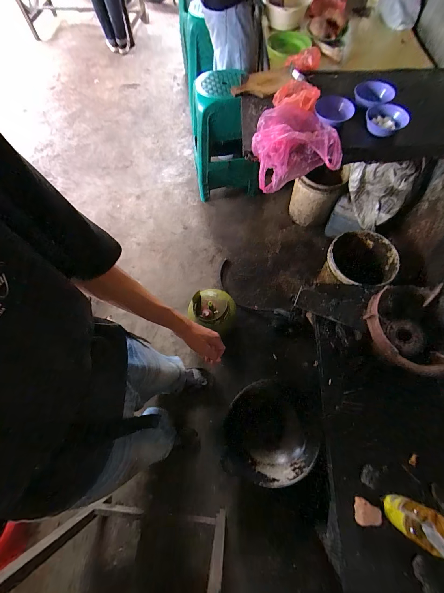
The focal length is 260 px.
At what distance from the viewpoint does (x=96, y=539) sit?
3.691 feet

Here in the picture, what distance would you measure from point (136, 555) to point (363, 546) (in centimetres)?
89.6

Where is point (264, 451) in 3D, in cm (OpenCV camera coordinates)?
(19.9, 72.5, 121.1)

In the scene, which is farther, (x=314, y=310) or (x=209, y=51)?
(x=209, y=51)

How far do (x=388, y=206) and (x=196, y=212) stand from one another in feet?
3.802

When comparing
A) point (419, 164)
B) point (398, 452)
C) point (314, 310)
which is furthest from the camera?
point (419, 164)

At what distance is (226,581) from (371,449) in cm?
75.1

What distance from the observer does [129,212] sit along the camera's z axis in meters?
1.870

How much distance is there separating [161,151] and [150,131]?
366 millimetres

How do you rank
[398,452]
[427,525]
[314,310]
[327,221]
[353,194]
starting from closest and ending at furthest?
1. [427,525]
2. [314,310]
3. [398,452]
4. [353,194]
5. [327,221]

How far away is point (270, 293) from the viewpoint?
1.554 metres

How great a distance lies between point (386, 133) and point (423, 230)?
2.065 ft

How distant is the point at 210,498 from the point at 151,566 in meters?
0.323

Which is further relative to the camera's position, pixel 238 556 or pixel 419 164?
pixel 419 164

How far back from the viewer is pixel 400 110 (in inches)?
38.15

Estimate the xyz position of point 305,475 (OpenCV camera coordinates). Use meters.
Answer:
(0.357, 0.763, 1.097)

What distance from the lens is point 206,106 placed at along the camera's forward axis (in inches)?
54.51

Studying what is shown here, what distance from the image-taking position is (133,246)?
1748 millimetres

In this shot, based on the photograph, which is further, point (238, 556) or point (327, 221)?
point (327, 221)

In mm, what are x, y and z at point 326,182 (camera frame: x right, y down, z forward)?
(590, -646, 1458)

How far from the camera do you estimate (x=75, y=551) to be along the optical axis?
109.4 centimetres

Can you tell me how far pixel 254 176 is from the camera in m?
1.706

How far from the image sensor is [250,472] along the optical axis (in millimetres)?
1157
